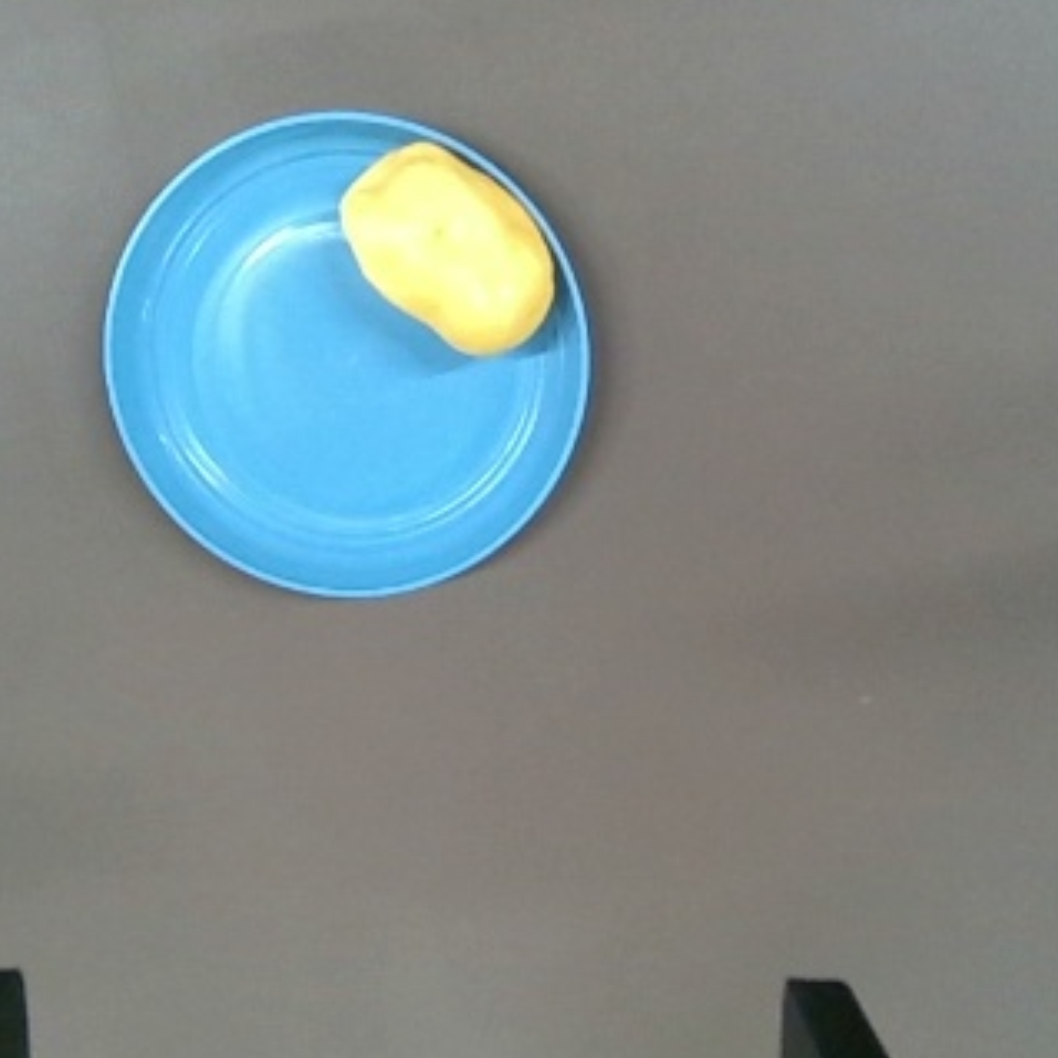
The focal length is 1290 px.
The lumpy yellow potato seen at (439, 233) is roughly 6.0 cm across.
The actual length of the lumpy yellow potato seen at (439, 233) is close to 8.7 cm.
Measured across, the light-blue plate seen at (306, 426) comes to 20.3 cm.
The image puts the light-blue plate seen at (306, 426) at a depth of 55.4 cm.
